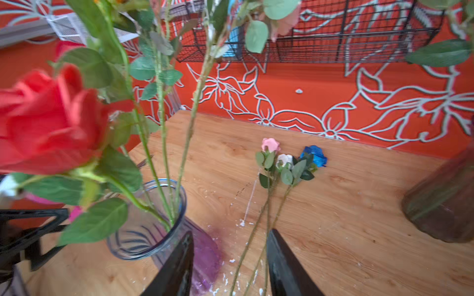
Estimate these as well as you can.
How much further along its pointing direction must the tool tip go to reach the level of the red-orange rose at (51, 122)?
2.1 cm
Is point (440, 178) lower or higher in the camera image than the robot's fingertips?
higher
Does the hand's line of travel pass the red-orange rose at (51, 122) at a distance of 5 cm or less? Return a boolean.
false
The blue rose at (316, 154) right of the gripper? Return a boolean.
true
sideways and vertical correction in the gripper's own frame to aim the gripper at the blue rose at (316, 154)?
right 23.6 cm, then down 14.1 cm
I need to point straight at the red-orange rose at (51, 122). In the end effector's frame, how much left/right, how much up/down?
left 9.3 cm, then up 5.7 cm
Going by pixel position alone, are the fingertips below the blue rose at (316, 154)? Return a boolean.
true
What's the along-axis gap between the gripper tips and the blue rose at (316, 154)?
32.5 cm
